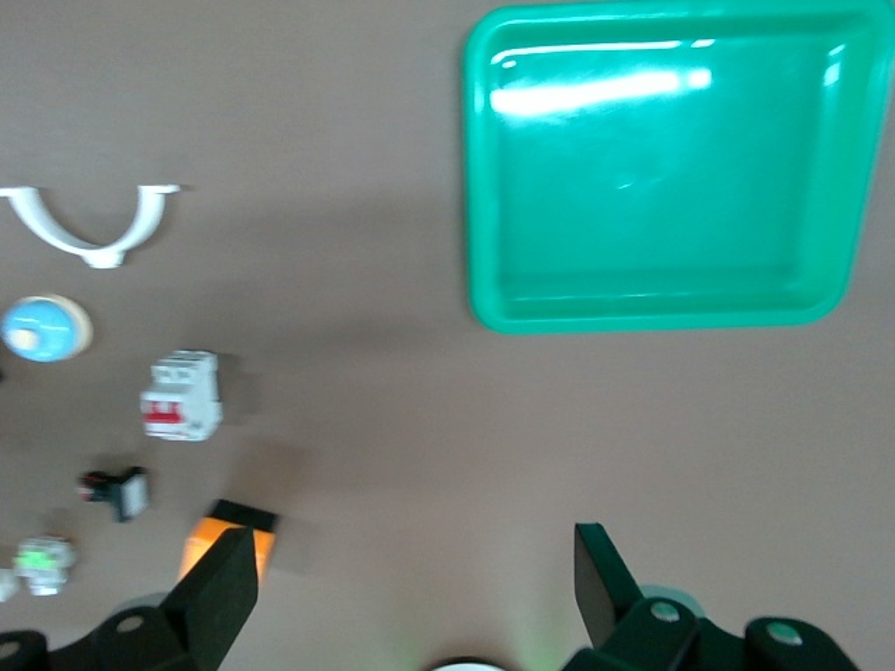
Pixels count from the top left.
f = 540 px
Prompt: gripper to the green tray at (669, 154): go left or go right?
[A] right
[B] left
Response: A

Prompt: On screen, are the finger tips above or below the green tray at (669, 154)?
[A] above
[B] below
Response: B

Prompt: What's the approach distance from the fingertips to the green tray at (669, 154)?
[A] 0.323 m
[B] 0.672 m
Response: A

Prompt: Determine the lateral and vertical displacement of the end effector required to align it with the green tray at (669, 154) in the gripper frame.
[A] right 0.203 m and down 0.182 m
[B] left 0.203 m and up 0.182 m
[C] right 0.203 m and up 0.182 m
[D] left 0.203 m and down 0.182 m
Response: C

